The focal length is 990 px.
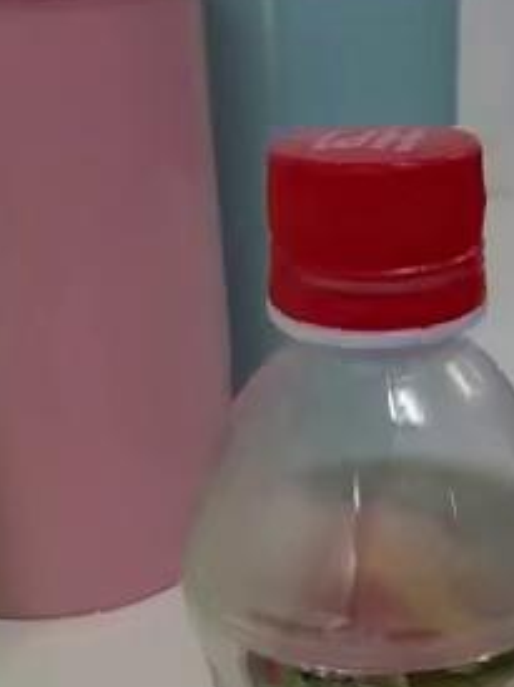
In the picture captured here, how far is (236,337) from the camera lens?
19.48 inches

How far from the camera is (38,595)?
1.279 feet

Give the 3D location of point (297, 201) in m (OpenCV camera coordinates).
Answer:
(0.006, -0.018, 0.135)

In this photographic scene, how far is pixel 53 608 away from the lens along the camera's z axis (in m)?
0.393

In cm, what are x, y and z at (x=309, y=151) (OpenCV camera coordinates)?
(0.7, -2.5, 13.7)

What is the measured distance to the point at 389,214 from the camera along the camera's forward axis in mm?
131

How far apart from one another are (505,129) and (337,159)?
2.642 feet

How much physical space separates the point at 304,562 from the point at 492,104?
31.08 inches

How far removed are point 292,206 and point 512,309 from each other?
0.576 meters

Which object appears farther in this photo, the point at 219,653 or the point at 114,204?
the point at 114,204

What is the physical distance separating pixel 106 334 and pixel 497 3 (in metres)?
0.607

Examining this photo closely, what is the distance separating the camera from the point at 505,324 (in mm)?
662

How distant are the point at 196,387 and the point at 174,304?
3.7cm

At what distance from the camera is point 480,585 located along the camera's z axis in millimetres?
137

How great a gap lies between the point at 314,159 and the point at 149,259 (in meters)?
0.233

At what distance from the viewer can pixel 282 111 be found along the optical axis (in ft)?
1.444

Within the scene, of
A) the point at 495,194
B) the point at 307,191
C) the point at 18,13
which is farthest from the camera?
the point at 495,194

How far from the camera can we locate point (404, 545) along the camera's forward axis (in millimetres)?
136

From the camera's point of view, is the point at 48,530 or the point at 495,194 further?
the point at 495,194

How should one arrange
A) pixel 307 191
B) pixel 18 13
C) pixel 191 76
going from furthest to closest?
pixel 191 76
pixel 18 13
pixel 307 191

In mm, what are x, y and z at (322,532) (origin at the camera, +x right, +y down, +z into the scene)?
(9, 27, 138)

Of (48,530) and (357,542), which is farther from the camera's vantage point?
(48,530)

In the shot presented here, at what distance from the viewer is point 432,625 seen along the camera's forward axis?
13.7 cm
